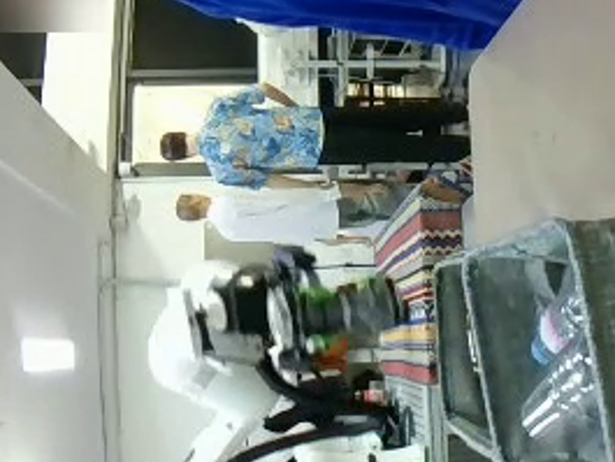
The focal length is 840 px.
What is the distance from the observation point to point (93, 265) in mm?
5304

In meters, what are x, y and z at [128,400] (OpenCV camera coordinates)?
(-1.201, 1.100, 5.364)

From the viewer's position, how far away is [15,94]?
402.7 cm

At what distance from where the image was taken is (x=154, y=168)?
541.3cm

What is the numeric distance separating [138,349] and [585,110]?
16.106 ft

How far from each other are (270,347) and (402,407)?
6.105ft

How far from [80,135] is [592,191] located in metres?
4.906

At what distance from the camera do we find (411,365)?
2.484 metres

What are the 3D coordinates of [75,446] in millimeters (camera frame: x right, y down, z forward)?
(-1374, 1226, 4619)

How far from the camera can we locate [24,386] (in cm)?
397.8

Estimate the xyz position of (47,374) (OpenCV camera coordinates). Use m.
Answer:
(-1.417, 0.757, 4.317)

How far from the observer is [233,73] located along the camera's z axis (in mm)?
5407

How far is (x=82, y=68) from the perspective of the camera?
532.8 centimetres

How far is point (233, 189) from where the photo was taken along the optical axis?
4.382 metres

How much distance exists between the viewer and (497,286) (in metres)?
0.790

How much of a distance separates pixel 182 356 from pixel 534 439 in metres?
0.415

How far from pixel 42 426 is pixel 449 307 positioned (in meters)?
3.546

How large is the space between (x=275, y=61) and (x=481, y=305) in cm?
397.3
